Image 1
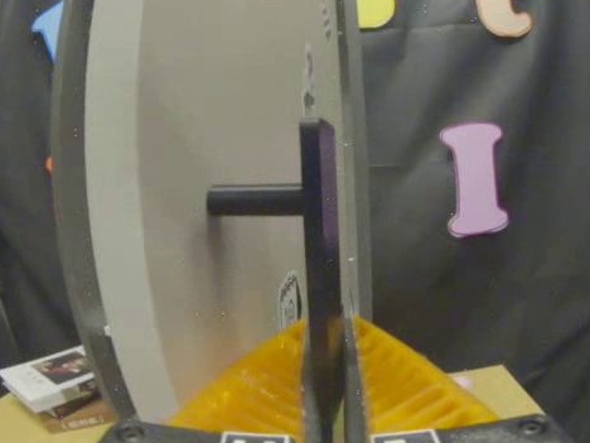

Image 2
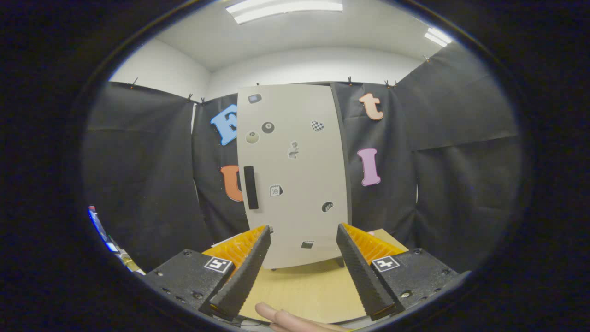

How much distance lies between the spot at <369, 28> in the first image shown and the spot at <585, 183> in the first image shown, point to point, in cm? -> Roughly 72.7cm
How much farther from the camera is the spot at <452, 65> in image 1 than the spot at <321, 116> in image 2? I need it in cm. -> 42.5cm
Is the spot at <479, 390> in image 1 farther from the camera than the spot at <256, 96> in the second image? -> Yes
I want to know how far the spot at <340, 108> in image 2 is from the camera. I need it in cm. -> Roughly 102.3cm
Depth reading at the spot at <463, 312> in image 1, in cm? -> Roughly 96.9cm
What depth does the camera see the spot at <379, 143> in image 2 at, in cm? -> Roughly 100.3cm
